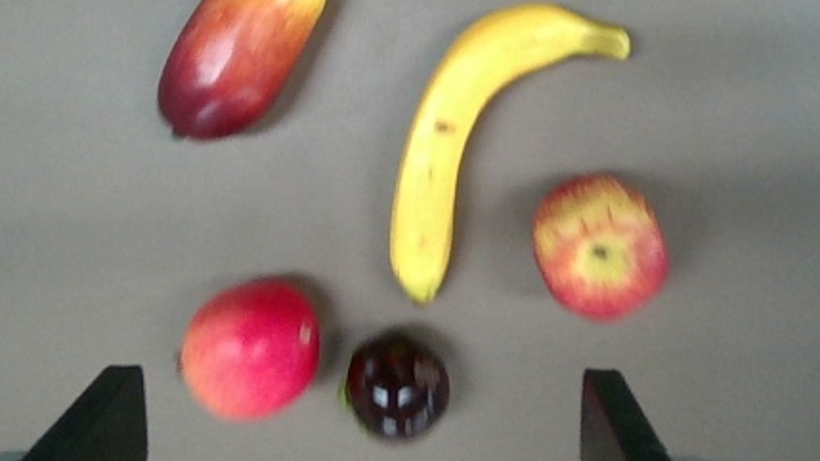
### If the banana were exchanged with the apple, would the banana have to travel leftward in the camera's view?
No.

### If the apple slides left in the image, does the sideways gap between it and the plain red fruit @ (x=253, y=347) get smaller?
Yes.

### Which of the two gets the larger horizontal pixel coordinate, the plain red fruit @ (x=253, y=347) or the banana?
The banana.

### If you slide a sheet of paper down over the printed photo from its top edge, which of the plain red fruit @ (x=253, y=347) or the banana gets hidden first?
The banana.

